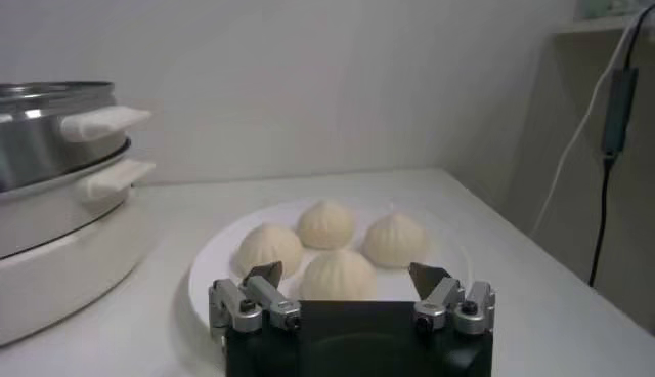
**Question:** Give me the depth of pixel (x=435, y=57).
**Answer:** around 0.63 meters

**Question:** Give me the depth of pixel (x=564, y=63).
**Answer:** around 0.66 meters

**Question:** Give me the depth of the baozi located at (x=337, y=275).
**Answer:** around 0.33 meters

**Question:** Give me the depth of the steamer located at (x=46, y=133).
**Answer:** around 0.29 meters

